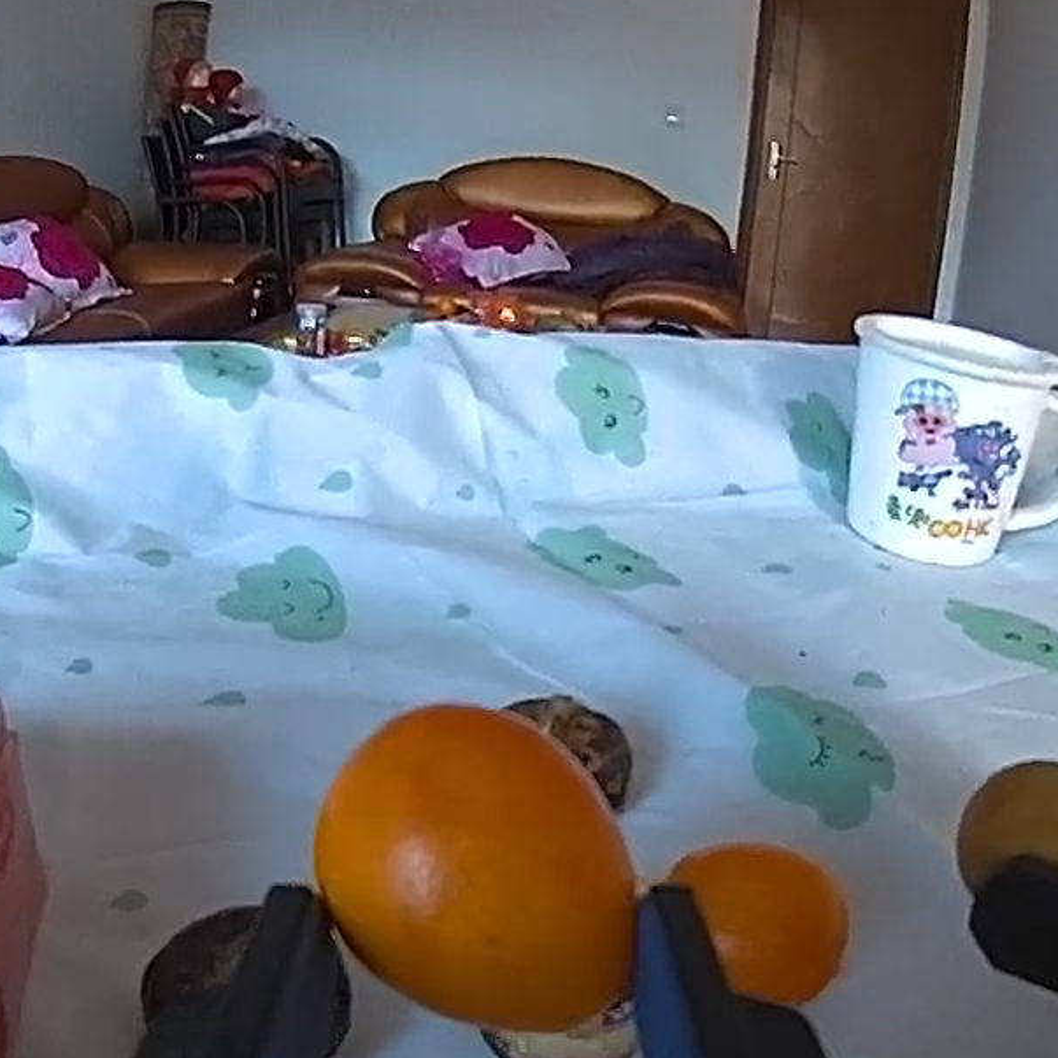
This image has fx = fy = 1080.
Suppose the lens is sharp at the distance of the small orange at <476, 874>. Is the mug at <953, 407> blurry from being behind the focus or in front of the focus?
behind the focus

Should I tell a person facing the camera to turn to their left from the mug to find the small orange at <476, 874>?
no

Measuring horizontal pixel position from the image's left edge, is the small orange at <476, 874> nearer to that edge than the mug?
yes

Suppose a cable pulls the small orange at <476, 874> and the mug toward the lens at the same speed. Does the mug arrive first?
no

